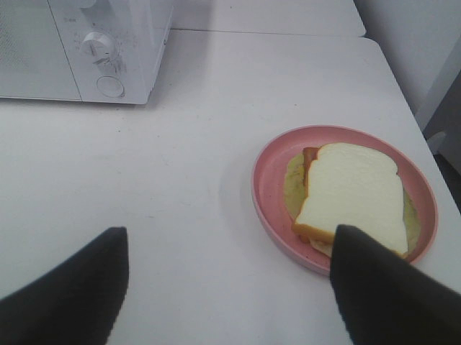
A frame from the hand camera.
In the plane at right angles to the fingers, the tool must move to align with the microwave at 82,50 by 17.1 cm to the left and 3.8 cm up.
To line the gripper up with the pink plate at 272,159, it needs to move 6.0 cm to the right.
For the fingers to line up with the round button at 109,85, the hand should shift 15.7 cm to the left.
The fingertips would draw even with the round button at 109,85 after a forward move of 40.2 cm.
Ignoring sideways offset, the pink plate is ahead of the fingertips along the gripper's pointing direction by 32.4 cm.
